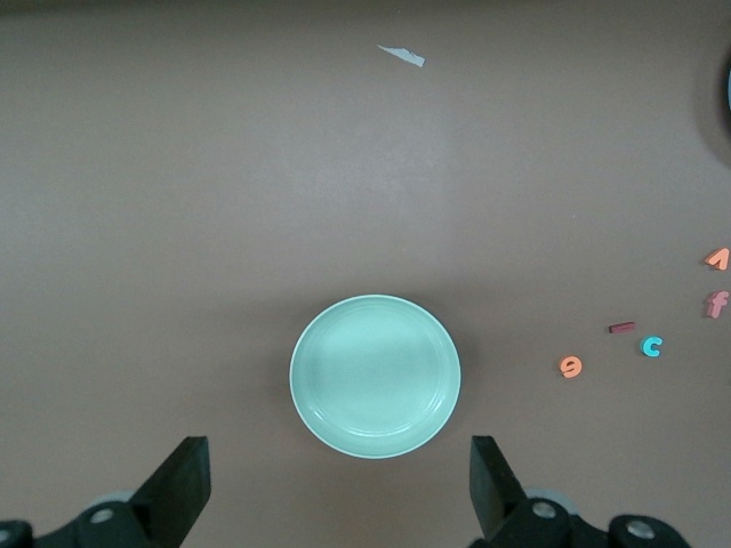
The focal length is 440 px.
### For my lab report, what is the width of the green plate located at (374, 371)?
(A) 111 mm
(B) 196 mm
(B) 196 mm

